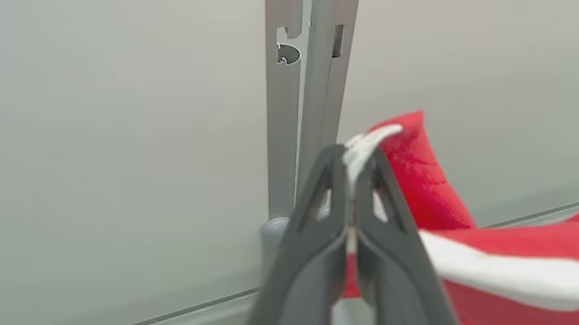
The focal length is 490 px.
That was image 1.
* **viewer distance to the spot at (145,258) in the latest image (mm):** 561
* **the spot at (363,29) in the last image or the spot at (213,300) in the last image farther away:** spot at (213,300) in the last image
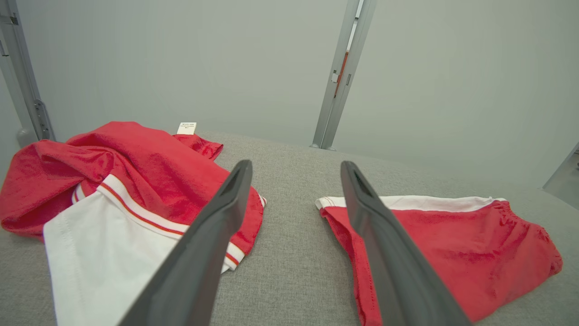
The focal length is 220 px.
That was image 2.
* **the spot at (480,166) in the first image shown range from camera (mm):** 616
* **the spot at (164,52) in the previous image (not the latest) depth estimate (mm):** 378
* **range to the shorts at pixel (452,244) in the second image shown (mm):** 253
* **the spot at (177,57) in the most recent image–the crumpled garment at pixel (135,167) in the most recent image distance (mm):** 573
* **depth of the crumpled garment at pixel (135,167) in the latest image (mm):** 238
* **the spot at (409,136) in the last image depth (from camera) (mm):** 800
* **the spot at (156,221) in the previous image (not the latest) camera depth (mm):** 521
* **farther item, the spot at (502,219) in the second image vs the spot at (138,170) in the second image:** spot at (502,219) in the second image
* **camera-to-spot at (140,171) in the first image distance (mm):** 464
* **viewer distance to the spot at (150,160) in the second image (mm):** 237
